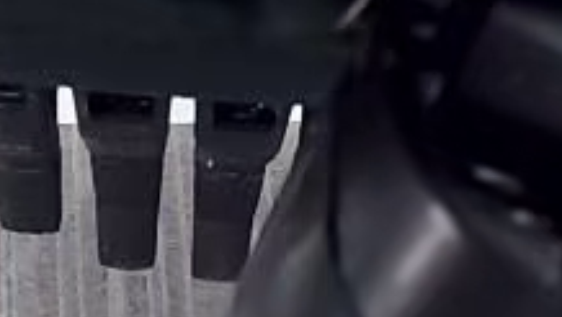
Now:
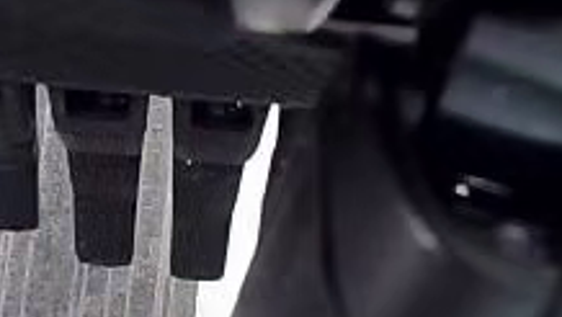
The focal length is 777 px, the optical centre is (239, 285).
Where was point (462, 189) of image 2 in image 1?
on the gripper
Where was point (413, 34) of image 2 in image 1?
on the gripper
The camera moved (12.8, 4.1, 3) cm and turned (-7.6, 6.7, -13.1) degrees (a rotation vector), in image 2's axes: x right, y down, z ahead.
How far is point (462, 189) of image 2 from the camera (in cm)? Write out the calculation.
In image 1: it moves with the camera, so can't triangulate
Depth by eye ≈ 5.6 cm
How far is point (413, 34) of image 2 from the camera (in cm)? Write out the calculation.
In image 1: it moves with the camera, so can't triangulate
Depth by eye ≈ 5.8 cm
